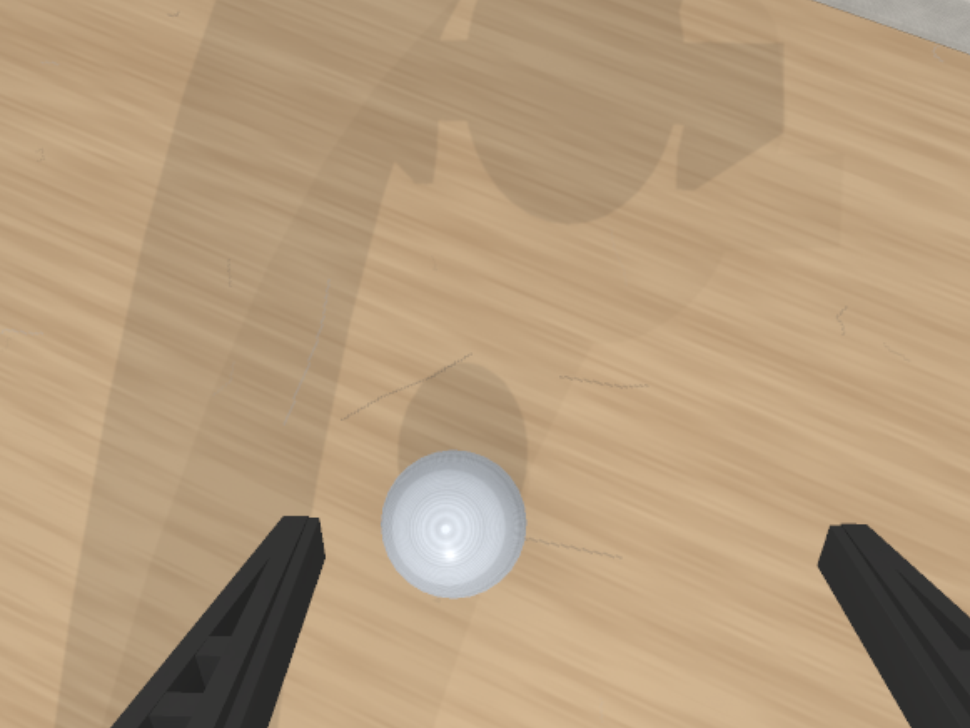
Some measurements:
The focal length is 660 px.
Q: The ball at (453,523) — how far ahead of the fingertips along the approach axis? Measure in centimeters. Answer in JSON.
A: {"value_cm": 4.9}
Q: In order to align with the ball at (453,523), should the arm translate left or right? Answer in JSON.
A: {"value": "left"}
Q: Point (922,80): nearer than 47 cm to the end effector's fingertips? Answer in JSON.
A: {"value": true}
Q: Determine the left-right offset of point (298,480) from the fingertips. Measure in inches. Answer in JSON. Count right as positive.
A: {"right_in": -2.8}
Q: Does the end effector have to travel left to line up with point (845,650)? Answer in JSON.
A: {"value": false}
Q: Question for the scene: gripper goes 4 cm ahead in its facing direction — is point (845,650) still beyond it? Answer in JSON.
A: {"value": true}
